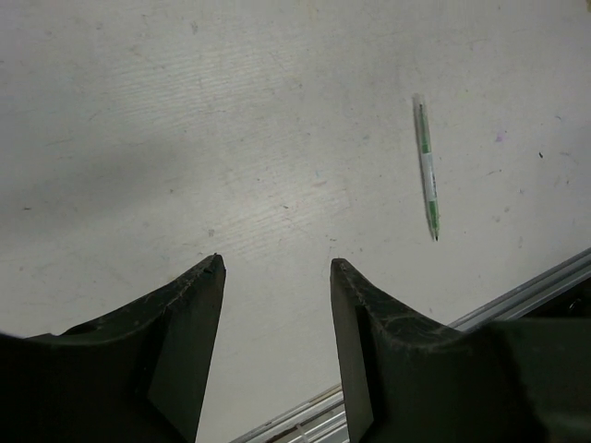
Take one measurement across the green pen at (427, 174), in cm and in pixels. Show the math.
Actual span ≈ 14.6 cm
Edges: (417, 94), (436, 239)
Span in the image = sqrt((436 - 417)^2 + (239 - 94)^2) = 146 px
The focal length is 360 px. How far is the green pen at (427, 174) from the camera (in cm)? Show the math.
Depth = focal length * actual span / span in the image = 360 * 14.6 / 146 = 36.0 cm
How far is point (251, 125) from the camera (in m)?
0.286
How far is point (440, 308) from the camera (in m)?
0.406
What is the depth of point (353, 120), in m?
0.316
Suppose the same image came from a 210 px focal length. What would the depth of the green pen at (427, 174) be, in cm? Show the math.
Depth = focal length * actual span / span in the image = 210 * 14.6 / 146 = 21.0 cm
